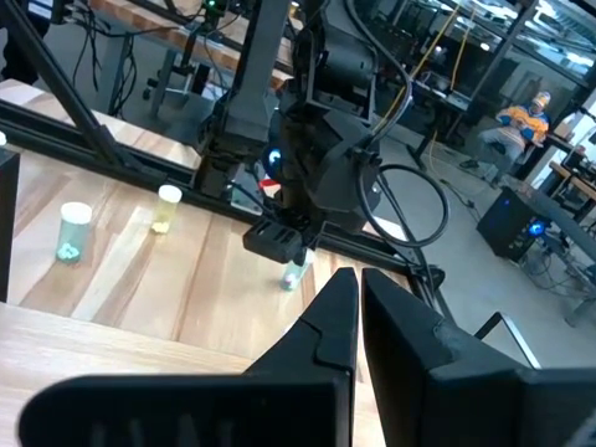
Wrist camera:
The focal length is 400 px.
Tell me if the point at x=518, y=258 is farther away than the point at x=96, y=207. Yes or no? yes
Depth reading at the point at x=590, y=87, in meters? approximately 4.01 m
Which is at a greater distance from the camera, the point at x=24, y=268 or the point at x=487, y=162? the point at x=487, y=162
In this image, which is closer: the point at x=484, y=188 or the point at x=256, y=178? the point at x=256, y=178
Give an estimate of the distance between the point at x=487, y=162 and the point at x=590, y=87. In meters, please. approximately 1.32 m
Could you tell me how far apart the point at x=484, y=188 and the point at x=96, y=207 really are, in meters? approximately 4.24 m
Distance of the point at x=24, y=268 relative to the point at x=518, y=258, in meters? approximately 3.49 m
